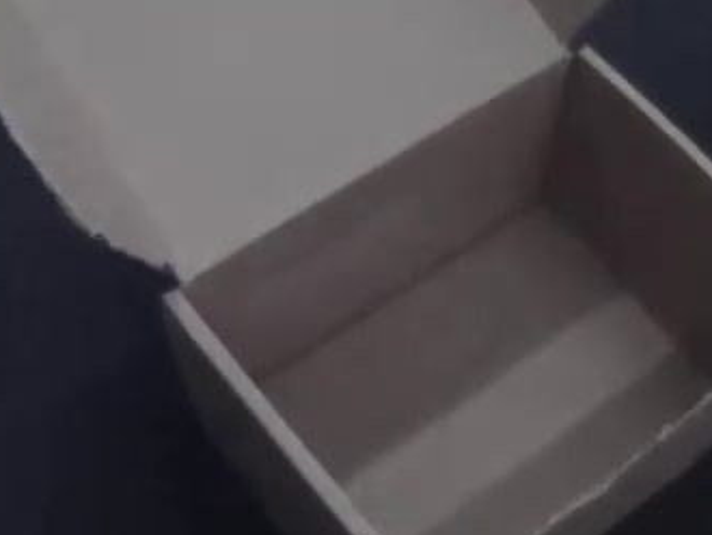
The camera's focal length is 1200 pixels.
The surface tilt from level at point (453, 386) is 0°.
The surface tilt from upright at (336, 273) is 1°.
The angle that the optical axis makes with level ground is 57°.
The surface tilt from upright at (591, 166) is 1°.
